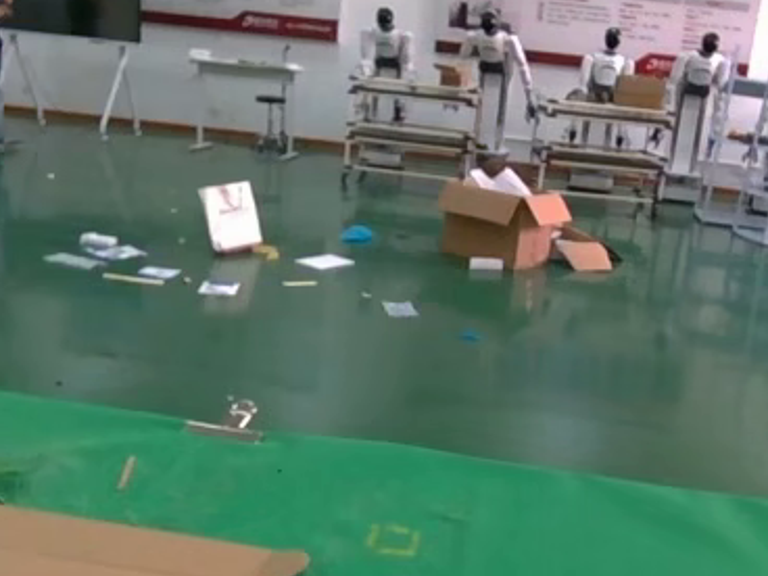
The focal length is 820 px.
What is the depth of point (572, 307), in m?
3.92
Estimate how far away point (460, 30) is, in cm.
579.9
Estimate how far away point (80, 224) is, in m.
4.13
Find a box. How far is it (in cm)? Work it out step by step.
Location: (487, 224)
Edge pixels: (445, 219), (554, 233)
Apparent span = sqrt((554 - 445)**2 + (233 - 219)**2) = 110 px
Actual span ~ 56.6 cm
Depth = focal length * actual span / apparent span = 820 * 56.6 / 110 = 421.9 cm
